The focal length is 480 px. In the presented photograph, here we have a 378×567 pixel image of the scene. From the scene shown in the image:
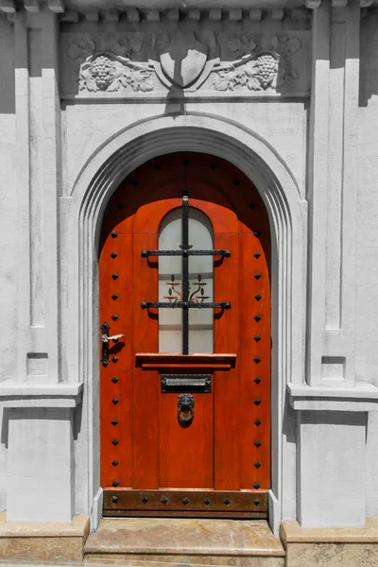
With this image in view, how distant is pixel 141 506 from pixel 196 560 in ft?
2.07

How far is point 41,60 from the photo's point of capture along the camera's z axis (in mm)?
3432

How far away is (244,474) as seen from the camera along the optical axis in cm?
389

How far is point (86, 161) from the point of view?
3539 mm

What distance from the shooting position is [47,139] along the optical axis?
3.43 m

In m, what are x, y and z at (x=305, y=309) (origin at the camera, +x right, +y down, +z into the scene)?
(0.86, 0.19, 3.55)

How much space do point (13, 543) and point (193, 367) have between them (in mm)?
1803

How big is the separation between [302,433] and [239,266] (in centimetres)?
133

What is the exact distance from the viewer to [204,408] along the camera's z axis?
387cm

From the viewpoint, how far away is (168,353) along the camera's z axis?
152 inches

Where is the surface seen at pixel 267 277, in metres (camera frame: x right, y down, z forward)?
(0.63, -0.05, 3.82)

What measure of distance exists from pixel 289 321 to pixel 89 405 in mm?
1637

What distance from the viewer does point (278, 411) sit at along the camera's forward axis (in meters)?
3.69

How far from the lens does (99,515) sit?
3793mm

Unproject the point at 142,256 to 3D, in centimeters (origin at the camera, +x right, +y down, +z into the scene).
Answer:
(-37, -21, 382)

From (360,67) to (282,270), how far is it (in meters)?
1.58

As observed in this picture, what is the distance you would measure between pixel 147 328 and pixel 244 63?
6.93 feet

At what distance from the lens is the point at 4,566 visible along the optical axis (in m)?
3.45
